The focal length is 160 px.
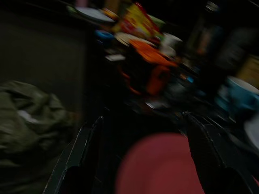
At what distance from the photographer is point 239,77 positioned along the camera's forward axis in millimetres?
511

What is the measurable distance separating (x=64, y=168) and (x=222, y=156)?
6.5 centimetres

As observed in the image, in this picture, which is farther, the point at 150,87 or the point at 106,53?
the point at 106,53

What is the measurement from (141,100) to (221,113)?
0.233 meters

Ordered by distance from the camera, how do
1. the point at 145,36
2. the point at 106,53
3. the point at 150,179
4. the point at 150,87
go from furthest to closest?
the point at 145,36 → the point at 106,53 → the point at 150,87 → the point at 150,179

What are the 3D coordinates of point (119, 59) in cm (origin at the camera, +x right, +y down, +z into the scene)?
(-3.5, -11.4, 52.4)

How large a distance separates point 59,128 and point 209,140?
2.815 feet

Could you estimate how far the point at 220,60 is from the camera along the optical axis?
49.9 centimetres

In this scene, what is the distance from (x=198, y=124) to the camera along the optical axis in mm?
87

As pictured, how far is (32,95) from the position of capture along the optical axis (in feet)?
3.029

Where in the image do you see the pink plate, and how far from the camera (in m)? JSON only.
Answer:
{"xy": [159, 165], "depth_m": 0.228}

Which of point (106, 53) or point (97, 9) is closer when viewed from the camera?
point (106, 53)

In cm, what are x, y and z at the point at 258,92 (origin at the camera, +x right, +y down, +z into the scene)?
(35.3, -0.5, 44.7)

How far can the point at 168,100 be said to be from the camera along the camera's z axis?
1.304 ft

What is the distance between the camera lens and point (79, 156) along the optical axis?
6.9 centimetres

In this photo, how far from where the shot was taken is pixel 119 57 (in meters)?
0.539

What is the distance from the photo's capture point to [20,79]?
0.983m

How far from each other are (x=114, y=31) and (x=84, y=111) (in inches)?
24.93
